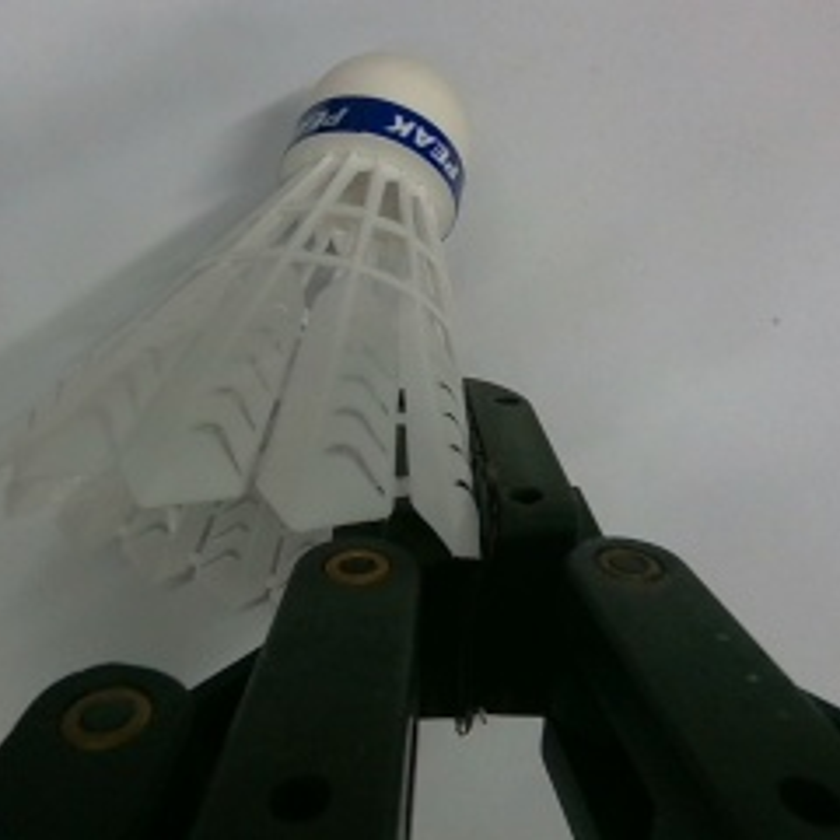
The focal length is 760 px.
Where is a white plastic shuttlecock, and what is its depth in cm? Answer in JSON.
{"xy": [204, 446], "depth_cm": 8.6}
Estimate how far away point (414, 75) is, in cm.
9.2
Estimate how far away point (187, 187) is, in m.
0.12
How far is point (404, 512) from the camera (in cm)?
8.9
